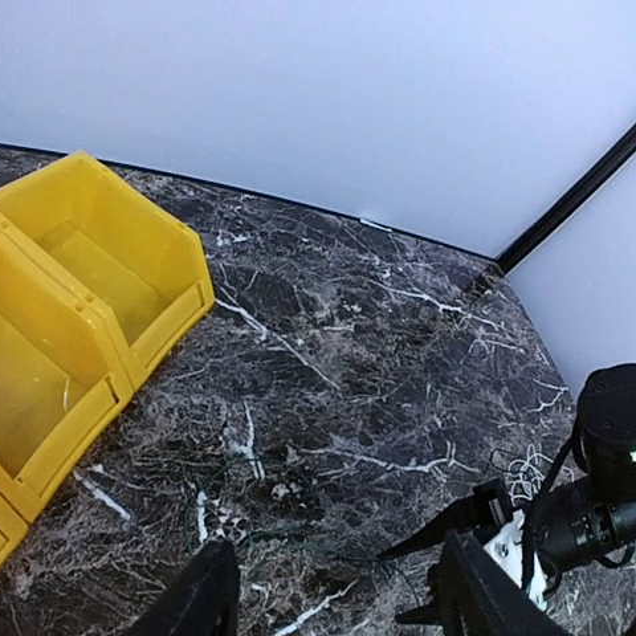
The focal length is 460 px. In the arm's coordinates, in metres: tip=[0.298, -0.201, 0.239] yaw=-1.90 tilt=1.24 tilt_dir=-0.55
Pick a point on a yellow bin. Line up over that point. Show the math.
Yellow bin: pixel (126, 257)
Going straight down, the gripper lands at: (147, 614)
Offset right in the picture ~ -0.087 m
Offset up in the picture ~ 0.281 m
Picture right, in the arm's axes = (cos(yaw), sin(yaw)) = (cos(-1.90), sin(-1.90)) = (-0.323, -0.946)
Picture up, in the arm's axes = (-sin(yaw), cos(yaw)) = (0.946, -0.323)
Move = offset right * picture right + offset up * picture up = -0.087 * (-0.323, -0.946) + 0.281 * (0.946, -0.323) = (0.294, -0.008) m
Goal = tip + move = (0.298, -0.201) + (0.294, -0.008) = (0.592, -0.209) m
Distance to move = sqrt(0.294**2 + (-0.008)**2) = 0.294 m
Lined up to begin with (within 0.02 m)? 0.294 >= 0.02, so no
